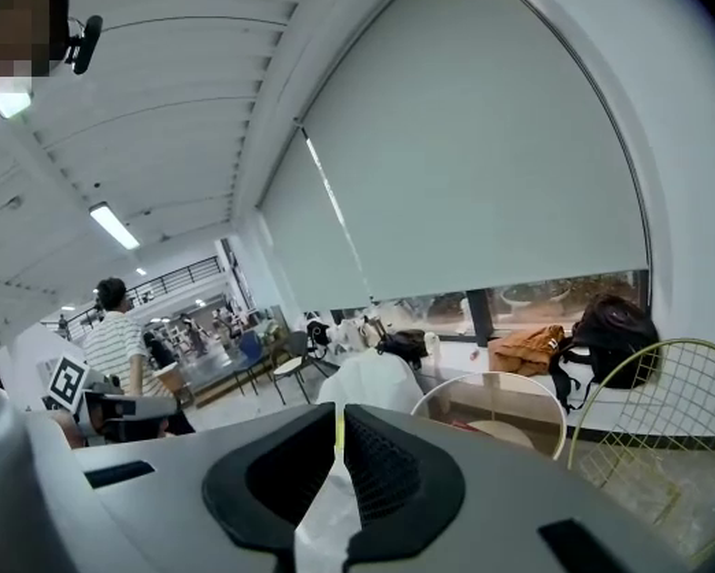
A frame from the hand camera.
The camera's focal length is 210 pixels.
In the actual world, pixel x=359, y=200 is how far from pixel x=151, y=352? Tell me briefly. The distance from pixel x=359, y=200 to pixel x=151, y=352 is 4.73 m.
What's the distance to pixel x=263, y=394 from the camera position? Tell me briefly. Pixel x=263, y=394 lies at roughly 2.31 m from the camera.
By what amount is pixel x=151, y=352 deeper than pixel x=359, y=200? Tell me briefly. How much farther pixel x=151, y=352 is than pixel x=359, y=200 from the camera: 1.36 m.
Based on this photo, what's the distance between pixel x=423, y=355 and pixel x=529, y=313? Tell me briefly. The real-world distance between pixel x=423, y=355 and pixel x=529, y=313 is approximately 0.74 m.
Which of these two is further from the camera: pixel x=425, y=383, pixel x=363, y=259? Tell me briefly. Of pixel x=425, y=383 and pixel x=363, y=259, the one sitting further away is pixel x=363, y=259.
